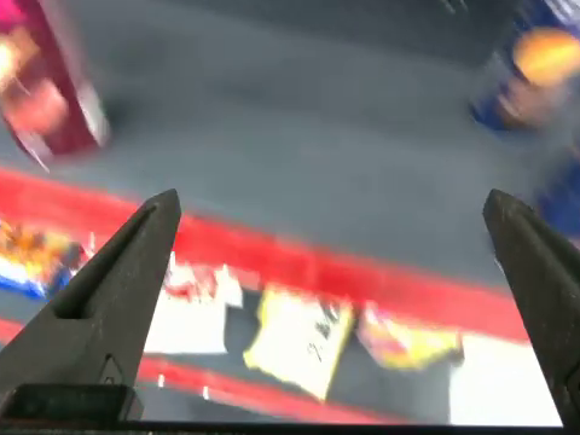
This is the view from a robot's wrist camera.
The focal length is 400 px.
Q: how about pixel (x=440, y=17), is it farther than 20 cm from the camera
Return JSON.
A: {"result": true}
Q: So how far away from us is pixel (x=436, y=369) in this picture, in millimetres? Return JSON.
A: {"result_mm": 666}
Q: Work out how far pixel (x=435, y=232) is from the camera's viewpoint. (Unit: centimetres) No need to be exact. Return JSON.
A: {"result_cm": 30}
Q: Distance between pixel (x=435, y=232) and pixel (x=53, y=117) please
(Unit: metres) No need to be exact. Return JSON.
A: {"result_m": 0.28}
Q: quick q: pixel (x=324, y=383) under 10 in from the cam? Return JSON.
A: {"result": false}
